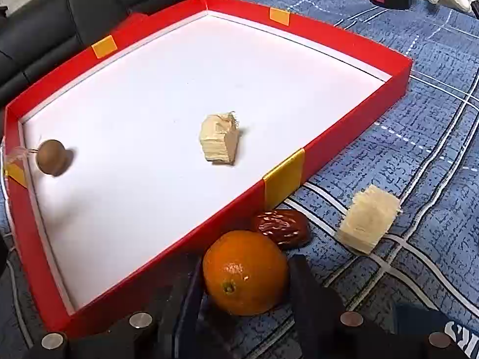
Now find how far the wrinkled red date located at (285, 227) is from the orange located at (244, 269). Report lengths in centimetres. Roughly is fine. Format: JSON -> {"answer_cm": 3}
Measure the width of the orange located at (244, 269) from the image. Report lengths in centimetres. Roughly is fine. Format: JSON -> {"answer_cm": 3}
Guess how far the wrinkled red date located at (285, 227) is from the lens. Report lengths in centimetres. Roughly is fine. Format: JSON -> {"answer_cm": 12}
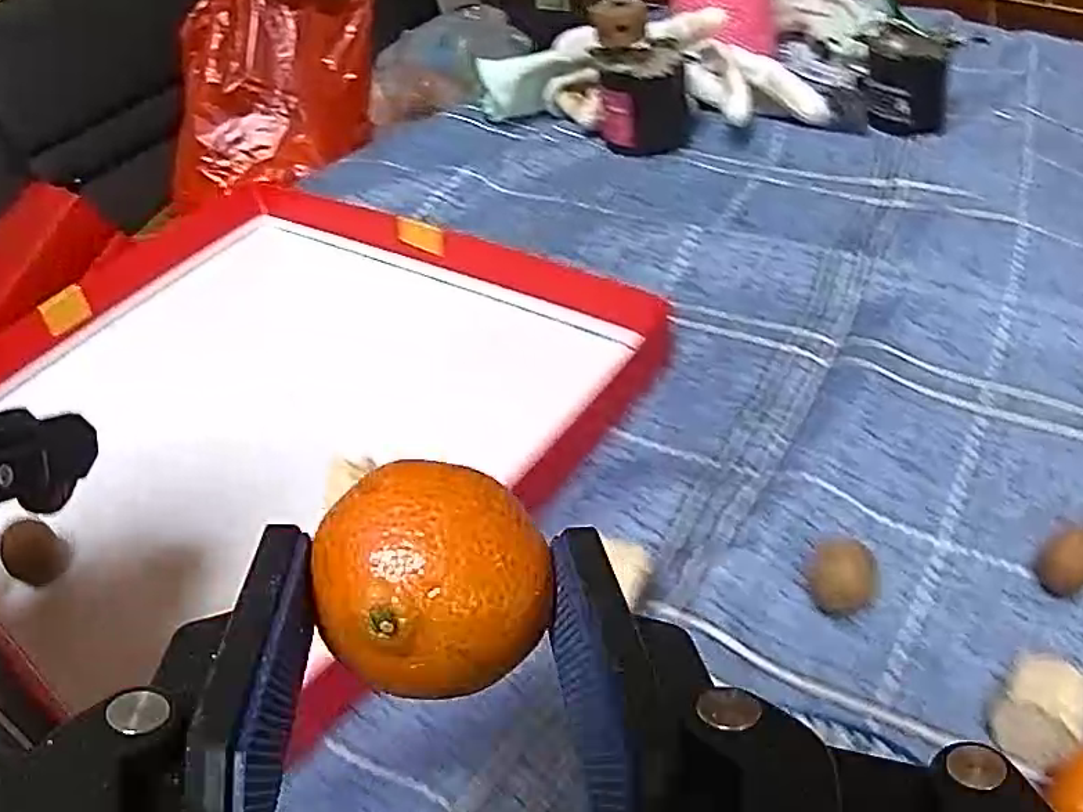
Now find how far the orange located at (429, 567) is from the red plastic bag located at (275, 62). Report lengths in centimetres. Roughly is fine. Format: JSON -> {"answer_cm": 85}
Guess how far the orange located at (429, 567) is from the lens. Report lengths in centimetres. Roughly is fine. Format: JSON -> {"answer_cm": 10}
